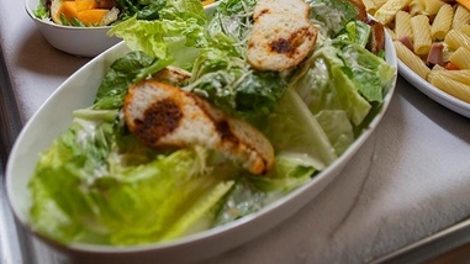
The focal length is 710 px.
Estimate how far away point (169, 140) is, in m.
0.420
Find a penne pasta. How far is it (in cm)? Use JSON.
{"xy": [463, 90], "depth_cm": 51.5}
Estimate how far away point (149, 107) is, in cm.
43.4
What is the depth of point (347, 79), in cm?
46.6
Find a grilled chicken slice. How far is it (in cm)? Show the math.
Position in the image: (193, 125)
Edges: (125, 98), (273, 156)
Span in pixels = √((273 - 125)² + (156 - 98)²) = 159 px
Physical span ≈ 9.6 cm
Distance from the camera = focal length × physical span / span in pixels = 710 × 9.6 / 159 = 42.9 cm
